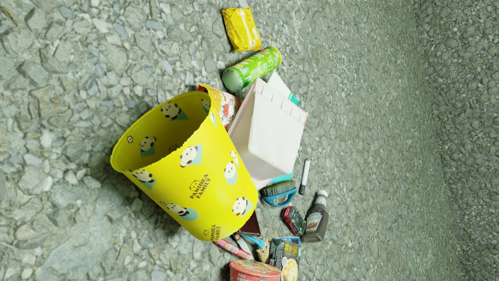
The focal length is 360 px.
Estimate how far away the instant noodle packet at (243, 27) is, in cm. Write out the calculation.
Edge pixels: (235, 7), (247, 50)
Real size across the line of sight: about 12.9 cm
Size in the image = sqrt((247 - 235)^2 + (50 - 7)^2) = 45 px
Depth = focal length * real size / size in the image = 360 * 12.9 / 45 = 103.2 cm
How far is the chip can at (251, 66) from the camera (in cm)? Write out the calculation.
Edge pixels: (224, 85), (279, 51)
Real size across the line of sight: about 18.8 cm
Size in the image = sqrt((279 - 224)^2 + (85 - 51)^2) = 65 px
Depth = focal length * real size / size in the image = 360 * 18.8 / 65 = 104.1 cm
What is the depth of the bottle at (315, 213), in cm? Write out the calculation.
Edge pixels: (323, 189), (311, 242)
Real size across the line of sight: about 18.2 cm
Size in the image = sqrt((323 - 311)^2 + (242 - 189)^2) = 54 px
Depth = focal length * real size / size in the image = 360 * 18.2 / 54 = 121.3 cm
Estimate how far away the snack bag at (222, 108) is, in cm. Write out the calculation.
Edge pixels: (196, 89), (237, 111)
Real size across the line of sight: about 12.4 cm
Size in the image = sqrt((237 - 196)^2 + (111 - 89)^2) = 47 px
Depth = focal length * real size / size in the image = 360 * 12.4 / 47 = 95.0 cm
